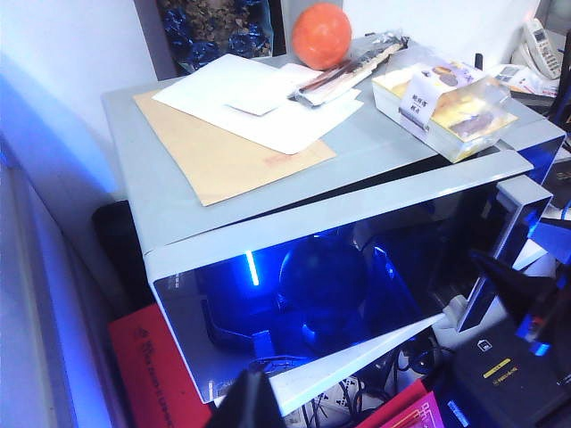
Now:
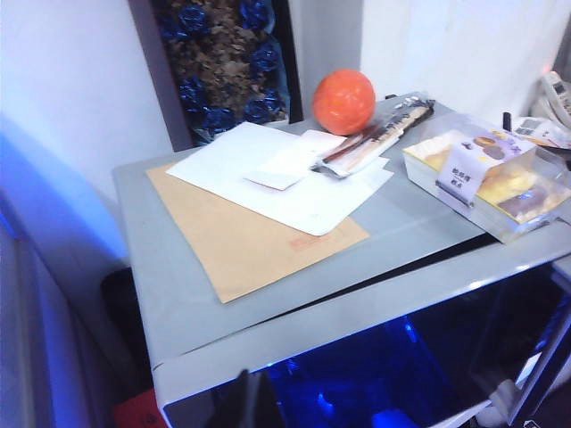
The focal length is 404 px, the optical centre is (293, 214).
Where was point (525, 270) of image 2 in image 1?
[471, 188]
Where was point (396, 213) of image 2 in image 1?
[362, 137]
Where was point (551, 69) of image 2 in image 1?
[534, 15]
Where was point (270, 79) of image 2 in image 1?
[255, 14]
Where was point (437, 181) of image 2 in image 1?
[400, 108]
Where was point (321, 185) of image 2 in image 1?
[296, 112]
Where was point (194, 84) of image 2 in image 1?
[179, 16]
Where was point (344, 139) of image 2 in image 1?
[322, 73]
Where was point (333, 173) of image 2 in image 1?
[308, 101]
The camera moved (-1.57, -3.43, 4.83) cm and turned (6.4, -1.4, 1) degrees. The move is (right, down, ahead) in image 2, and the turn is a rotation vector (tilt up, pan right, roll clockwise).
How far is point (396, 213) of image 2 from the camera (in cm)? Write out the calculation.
Match in image 1: (362, 137)
Lens distortion: small
Without the rotation = (362, 137) rotated by (-6.4, 1.4, -1) degrees = (370, 181)
Disparity in y = 181 - 213 = -32 px
Pixels from centre = 181 - 214 = -33 px
Depth = (focal length × move down - pixels from centre × move ahead) / disparity = (404 × (-3.43) - (-33) × 4.83) / (-32) = (-1385.72 - (-159.39)) / (-32) = -1226.33 / (-32) = 38.3 cm
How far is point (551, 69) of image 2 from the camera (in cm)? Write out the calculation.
Match in image 1: (534, 15)
Lens distortion: small
Without the rotation = (534, 15) rotated by (-6.4, 1.4, -1) degrees = (533, 62)
Disparity in x = 533 - 551 = -18 px
Pixels from centre = 533 - 293 = 240 px
Depth = (focal length × move right - pixels from centre × move ahead) / disparity = (404 × (-1.57) - 240 × 4.83) / (-18) = (-634.28 - 1159.2) / (-18) = -1793.48 / (-18) = 99.6 cm
